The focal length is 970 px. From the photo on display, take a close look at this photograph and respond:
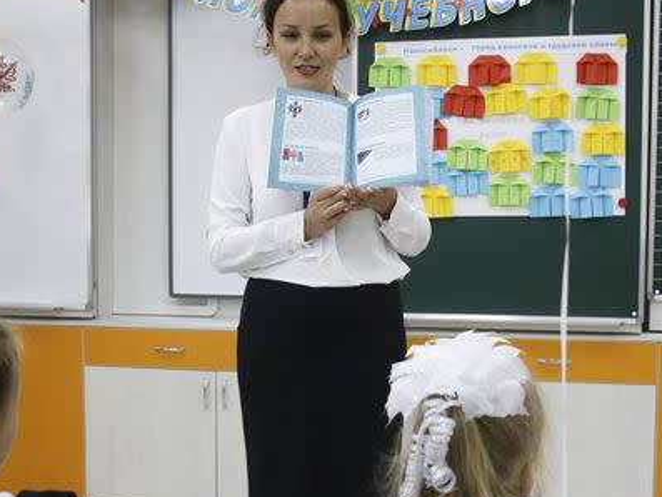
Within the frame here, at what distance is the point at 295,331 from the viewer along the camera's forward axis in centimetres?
197

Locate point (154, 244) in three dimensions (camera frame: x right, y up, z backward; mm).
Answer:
(-757, 17, -4202)

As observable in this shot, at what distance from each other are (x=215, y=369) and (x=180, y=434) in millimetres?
303

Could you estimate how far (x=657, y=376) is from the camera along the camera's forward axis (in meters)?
3.44

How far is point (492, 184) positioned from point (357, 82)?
650 millimetres

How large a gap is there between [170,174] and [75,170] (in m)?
0.40

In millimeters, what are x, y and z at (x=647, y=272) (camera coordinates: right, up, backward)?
(1159, -88, -3526)

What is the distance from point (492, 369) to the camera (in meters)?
1.23

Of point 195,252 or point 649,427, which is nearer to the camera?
point 649,427

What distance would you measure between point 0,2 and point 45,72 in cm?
36

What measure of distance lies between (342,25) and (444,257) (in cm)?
177

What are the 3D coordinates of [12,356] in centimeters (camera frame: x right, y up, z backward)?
(-39, -13, -121)

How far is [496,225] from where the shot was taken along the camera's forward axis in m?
3.61

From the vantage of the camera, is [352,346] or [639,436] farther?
[639,436]

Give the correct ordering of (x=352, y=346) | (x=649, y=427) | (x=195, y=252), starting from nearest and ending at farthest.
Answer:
1. (x=352, y=346)
2. (x=649, y=427)
3. (x=195, y=252)

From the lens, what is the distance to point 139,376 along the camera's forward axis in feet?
12.7

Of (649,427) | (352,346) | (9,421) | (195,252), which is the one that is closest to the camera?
(9,421)

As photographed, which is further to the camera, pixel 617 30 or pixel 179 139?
pixel 179 139

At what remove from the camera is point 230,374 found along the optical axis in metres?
3.79

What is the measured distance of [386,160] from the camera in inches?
75.3

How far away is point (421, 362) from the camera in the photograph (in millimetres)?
1275

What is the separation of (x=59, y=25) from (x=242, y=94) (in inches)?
30.4

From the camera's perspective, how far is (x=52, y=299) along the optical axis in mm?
4012
